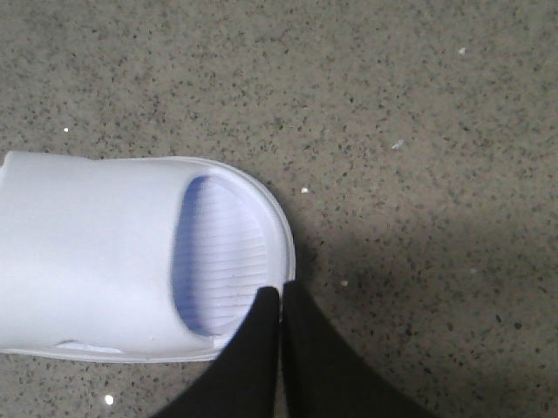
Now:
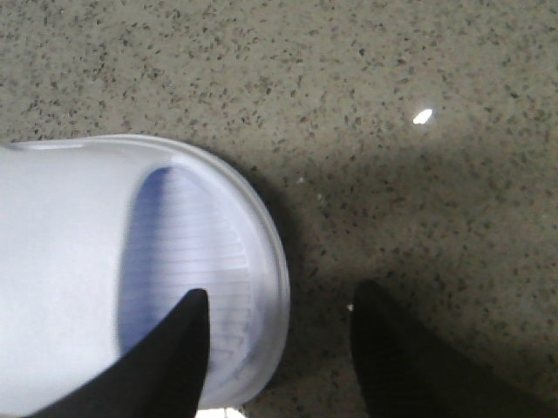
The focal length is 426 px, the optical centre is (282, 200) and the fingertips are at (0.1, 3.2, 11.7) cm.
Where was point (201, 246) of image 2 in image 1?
[229, 233]
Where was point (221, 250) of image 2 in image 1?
[244, 235]
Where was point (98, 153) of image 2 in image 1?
[156, 165]
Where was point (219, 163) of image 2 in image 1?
[244, 174]
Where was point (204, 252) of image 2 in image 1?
[230, 238]
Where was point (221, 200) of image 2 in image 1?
[245, 198]
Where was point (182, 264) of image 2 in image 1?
[214, 247]
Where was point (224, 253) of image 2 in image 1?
[246, 236]
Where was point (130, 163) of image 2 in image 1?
[180, 171]
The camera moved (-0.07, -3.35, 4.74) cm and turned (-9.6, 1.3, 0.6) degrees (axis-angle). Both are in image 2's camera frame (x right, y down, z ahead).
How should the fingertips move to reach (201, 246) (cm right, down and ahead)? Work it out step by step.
Match in image 1: (229, 233)
Lens distortion: small
Without the rotation = (229, 233) rotated by (9.6, -1.3, -0.6) degrees = (219, 162)
Shift in y = 162 − 246 = -84 px
Pixels from centre = 162 − 200 = -38 px
Depth = (focal length × move down − pixels from centre × move ahead) / shift = (426 × (-3.35) − (-38) × 4.74) / (-84) = (-1427.1 − (-180.12)) / (-84) = -1246.98 / (-84) = 14.8 cm
Right of the camera = (x − centre x) × depth / focal length = (201 − 282) × 14.8 / 426 = -2.8 cm
Down from the camera = (y − centre y) × depth / focal length = (246 − 200) × 14.8 / 426 = 1.6 cm
From the fingertips = (right, down, depth) − fingertips = (-2.8, 1.6, 14.8) − (0.1, 3.2, 11.7) = (-2.9, -1.6, 3.1) cm
Between the fingers? no
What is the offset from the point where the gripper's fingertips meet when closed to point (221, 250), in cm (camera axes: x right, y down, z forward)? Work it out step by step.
Match in image 1: (244, 235)
Lens distortion: small
Without the rotation = (244, 235) rotated by (9.6, -1.3, -0.6) degrees = (234, 164)
Shift in y = 164 − 250 = -86 px
Pixels from centre = 164 − 200 = -36 px
Depth = (focal length × move down − pixels from centre × move ahead) / shift = (426 × (-3.35) − (-36) × 4.74) / (-86) = (-1427.1 − (-170.64)) / (-86) = -1256.46 / (-86) = 14.6 cm
Right of the camera = (x − centre x) × depth / focal length = (221 − 282) × 14.6 / 426 = -2.1 cm
Down from the camera = (y − centre y) × depth / focal length = (250 − 200) × 14.6 / 426 = 1.7 cm
From the fingertips = (right, down, depth) − fingertips = (-2.1, 1.7, 14.6) − (0.1, 3.2, 11.7) = (-2.2, -1.5, 2.9) cm
Between the fingers? no
